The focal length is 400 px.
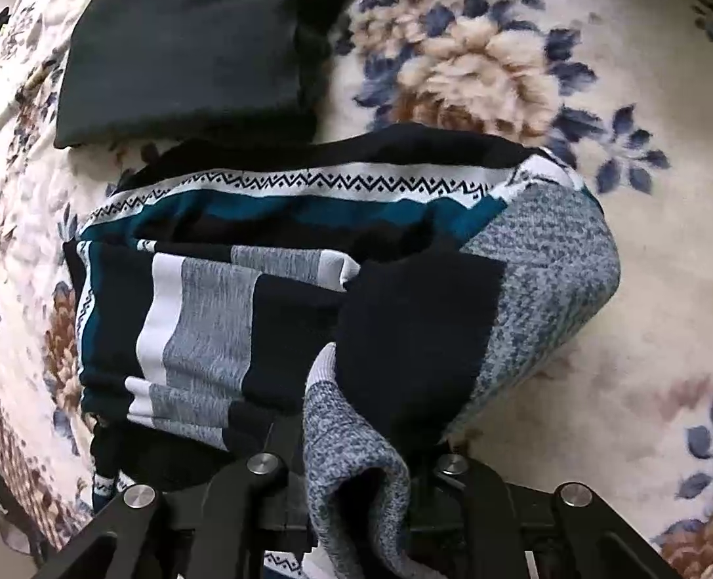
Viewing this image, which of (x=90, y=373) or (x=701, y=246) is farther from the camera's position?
(x=90, y=373)

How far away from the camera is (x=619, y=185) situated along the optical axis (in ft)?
0.617

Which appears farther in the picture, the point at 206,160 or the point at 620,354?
the point at 206,160

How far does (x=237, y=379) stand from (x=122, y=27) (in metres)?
0.330

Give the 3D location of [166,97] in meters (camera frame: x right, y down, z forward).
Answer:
(-0.141, -0.140, 0.248)

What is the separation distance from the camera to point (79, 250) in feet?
0.996

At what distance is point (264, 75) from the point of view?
0.227 metres

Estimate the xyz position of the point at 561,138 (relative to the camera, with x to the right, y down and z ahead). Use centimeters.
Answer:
(11.8, -8.7, 19.9)

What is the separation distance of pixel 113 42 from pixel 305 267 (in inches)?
11.47

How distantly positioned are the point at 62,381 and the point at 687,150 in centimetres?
59.2

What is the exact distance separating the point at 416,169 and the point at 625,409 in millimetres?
192

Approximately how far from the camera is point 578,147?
19.5 cm

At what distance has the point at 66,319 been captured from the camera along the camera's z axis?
0.351m

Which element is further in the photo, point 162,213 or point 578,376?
point 162,213

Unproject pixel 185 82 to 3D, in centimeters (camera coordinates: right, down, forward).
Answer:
(-12.4, -14.8, 24.3)

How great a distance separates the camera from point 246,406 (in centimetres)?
25.0

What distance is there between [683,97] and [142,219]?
0.401 metres

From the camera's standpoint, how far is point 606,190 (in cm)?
19.1

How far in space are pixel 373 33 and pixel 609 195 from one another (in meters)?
0.184

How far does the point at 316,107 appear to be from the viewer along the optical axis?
0.824 feet

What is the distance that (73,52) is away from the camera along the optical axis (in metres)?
0.289
